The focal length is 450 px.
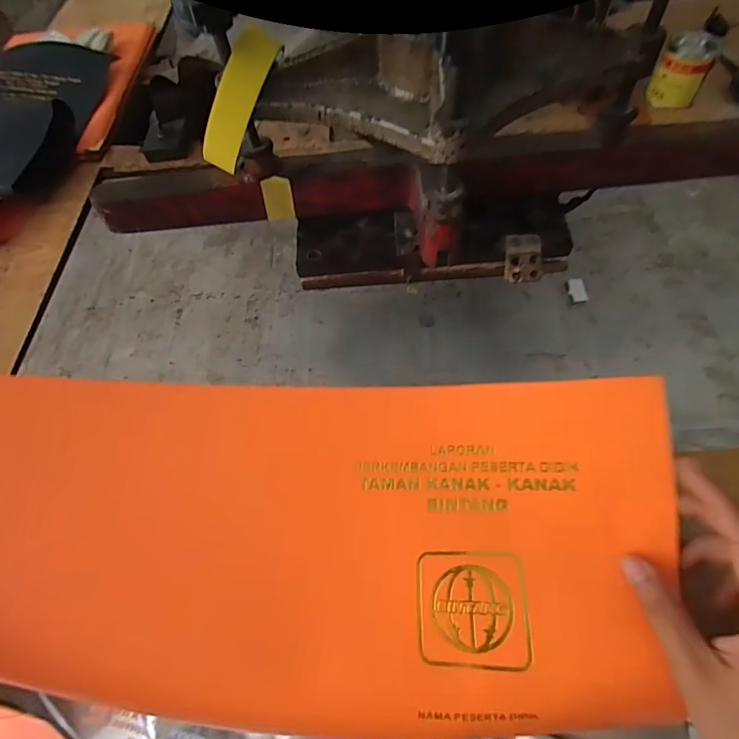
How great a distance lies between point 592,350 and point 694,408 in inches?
3.28

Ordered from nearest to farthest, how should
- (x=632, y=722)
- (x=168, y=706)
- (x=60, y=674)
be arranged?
(x=632, y=722)
(x=60, y=674)
(x=168, y=706)

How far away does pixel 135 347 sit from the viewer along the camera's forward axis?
413 millimetres

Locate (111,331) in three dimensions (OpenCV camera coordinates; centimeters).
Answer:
(-24.6, -3.6, 42.7)

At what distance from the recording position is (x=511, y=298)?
1.351ft

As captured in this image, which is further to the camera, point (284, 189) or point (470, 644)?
point (284, 189)

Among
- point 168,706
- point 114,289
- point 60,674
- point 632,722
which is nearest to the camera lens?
point 632,722

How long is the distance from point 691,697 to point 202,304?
45.6 cm

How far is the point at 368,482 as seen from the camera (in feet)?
1.035

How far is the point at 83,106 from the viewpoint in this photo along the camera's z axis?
0.632 meters

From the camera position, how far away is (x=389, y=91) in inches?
10.26

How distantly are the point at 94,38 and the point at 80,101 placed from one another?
0.372 feet

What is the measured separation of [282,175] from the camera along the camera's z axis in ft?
1.022

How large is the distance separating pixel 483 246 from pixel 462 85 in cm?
12.6

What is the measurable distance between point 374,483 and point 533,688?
0.515 ft

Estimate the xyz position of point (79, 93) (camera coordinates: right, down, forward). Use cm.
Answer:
(-41.2, -39.2, 63.5)

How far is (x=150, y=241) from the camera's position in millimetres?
491

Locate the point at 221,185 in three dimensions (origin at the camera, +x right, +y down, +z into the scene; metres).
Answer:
(-0.106, -0.132, 0.320)

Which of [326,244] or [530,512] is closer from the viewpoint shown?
[530,512]

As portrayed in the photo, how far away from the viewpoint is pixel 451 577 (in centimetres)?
29.2

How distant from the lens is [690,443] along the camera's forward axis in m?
0.333

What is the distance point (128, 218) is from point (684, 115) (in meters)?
0.617

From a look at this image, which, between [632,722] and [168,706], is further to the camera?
[168,706]
